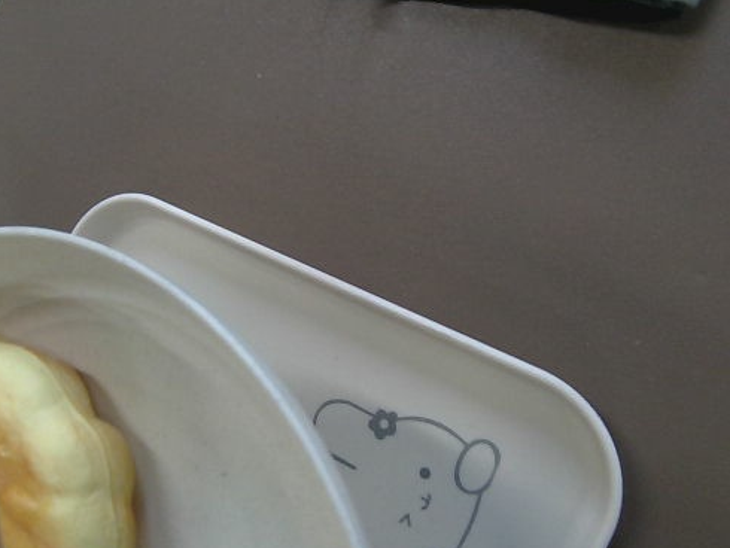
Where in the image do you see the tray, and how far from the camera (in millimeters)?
[519, 440], 218 millimeters

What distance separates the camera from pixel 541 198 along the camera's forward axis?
22.0cm

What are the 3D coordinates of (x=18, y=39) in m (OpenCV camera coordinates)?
(-0.159, -0.108, 0.313)

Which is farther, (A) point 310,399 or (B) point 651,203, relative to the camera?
(A) point 310,399

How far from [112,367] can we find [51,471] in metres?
0.030

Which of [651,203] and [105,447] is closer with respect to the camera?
[105,447]

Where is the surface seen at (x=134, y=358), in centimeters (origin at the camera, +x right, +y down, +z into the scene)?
(-6.0, 2.2, 17.6)

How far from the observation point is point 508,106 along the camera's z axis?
22.5 centimetres

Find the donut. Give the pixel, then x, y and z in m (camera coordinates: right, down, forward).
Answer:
[75, 499], at (-0.070, 0.055, 0.162)

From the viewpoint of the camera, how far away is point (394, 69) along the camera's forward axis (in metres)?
0.240

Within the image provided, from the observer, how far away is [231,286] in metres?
0.261

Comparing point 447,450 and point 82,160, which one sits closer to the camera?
point 447,450

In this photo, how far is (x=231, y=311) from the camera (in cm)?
26.1

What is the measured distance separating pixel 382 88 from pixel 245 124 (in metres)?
0.056

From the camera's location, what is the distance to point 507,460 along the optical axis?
0.718ft

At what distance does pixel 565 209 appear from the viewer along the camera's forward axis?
0.714ft

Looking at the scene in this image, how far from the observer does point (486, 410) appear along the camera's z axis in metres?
0.223

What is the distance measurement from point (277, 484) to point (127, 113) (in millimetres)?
186

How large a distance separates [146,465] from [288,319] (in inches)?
3.32
